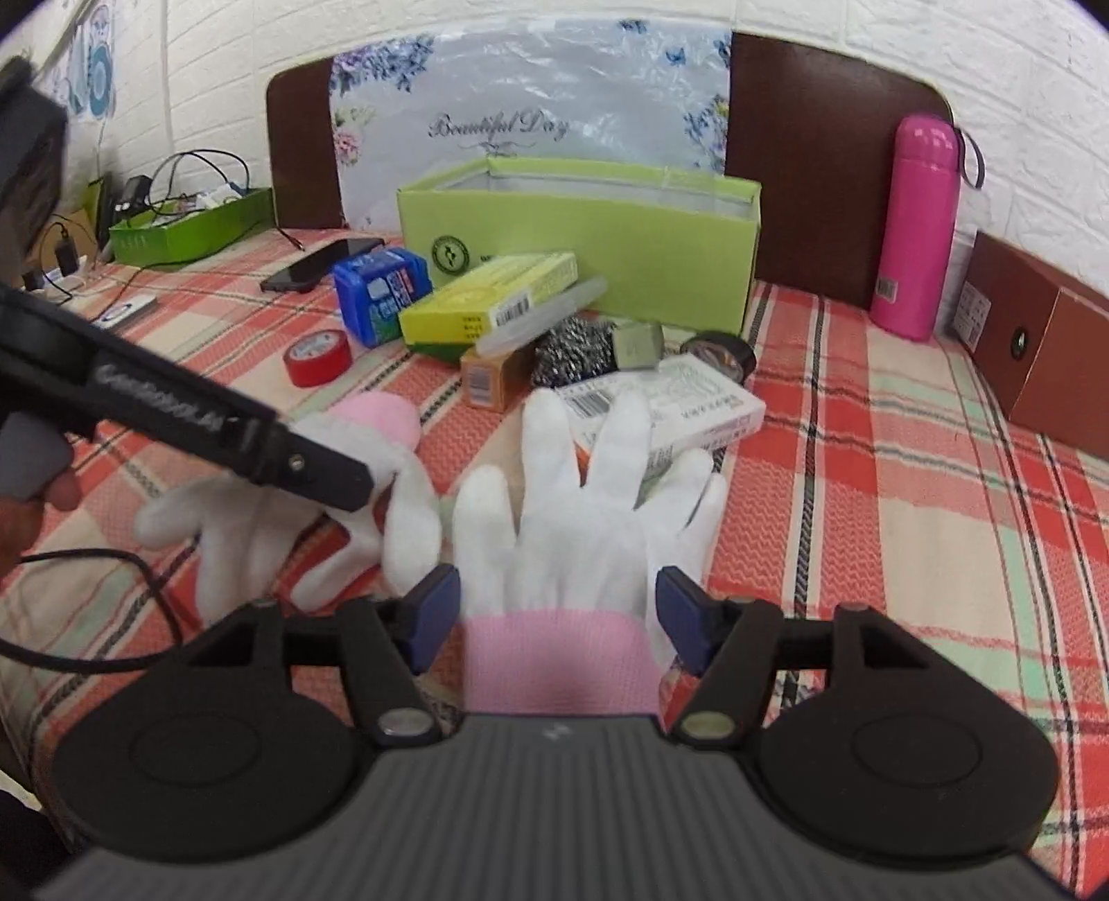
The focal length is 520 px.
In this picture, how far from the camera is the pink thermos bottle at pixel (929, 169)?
Around 0.283 metres
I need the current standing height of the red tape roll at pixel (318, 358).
Around 0.018 metres
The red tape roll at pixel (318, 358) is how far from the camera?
Around 0.299 metres
